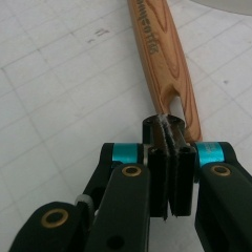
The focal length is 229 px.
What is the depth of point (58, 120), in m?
0.121
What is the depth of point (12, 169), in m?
0.110
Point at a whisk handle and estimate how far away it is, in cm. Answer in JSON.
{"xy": [162, 58], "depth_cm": 11.7}
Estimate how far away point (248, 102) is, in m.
0.123
